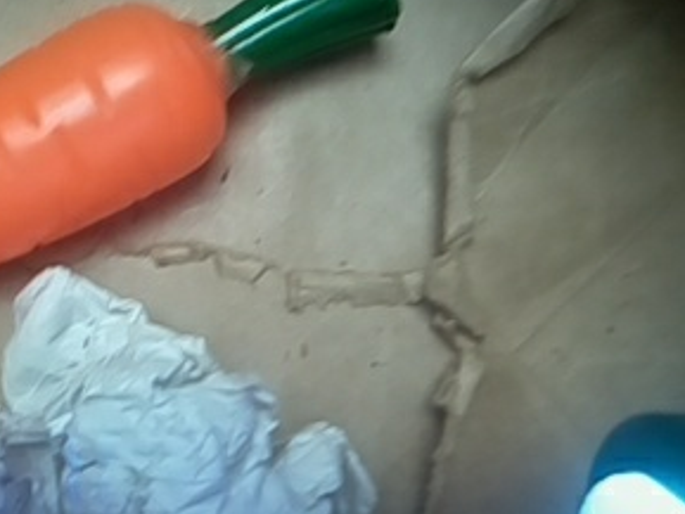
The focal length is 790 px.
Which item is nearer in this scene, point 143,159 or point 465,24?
point 143,159

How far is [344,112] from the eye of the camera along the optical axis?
0.140 metres

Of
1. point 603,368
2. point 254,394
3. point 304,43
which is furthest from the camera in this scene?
point 603,368

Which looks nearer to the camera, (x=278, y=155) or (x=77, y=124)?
(x=77, y=124)

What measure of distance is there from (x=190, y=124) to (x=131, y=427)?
0.047 metres

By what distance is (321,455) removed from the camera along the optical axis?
4.19 inches

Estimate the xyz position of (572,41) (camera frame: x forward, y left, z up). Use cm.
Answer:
(13.8, -4.0, 3.7)

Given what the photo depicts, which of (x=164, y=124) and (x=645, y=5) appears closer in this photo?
(x=164, y=124)

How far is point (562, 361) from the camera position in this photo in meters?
0.144

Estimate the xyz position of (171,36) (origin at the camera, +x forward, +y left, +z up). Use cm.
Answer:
(11.1, 2.4, 3.2)

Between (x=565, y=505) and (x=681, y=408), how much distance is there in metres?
0.028

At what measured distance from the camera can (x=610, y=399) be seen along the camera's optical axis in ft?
0.476

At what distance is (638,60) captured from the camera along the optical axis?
0.474ft

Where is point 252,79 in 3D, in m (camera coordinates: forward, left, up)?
(0.137, 0.015, 0.031)

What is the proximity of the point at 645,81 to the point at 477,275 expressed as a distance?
47 millimetres

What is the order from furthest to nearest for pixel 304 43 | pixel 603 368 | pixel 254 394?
1. pixel 603 368
2. pixel 304 43
3. pixel 254 394

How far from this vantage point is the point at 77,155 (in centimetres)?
10.7

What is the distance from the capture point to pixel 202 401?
0.090 meters

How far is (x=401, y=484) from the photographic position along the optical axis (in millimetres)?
137

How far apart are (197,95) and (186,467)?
54mm

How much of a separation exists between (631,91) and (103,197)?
95 millimetres

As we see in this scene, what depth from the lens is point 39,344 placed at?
0.113 meters

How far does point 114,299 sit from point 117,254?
0.66 inches
